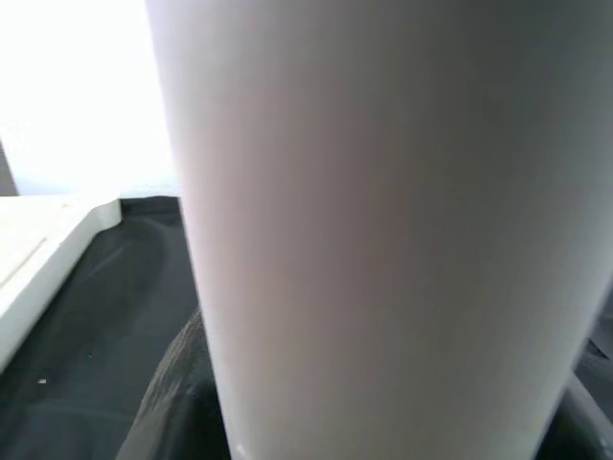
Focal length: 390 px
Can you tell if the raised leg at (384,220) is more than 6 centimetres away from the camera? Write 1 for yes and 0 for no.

0

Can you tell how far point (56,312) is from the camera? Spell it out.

Twenty-eight centimetres.

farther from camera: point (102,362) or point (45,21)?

Point (45,21).

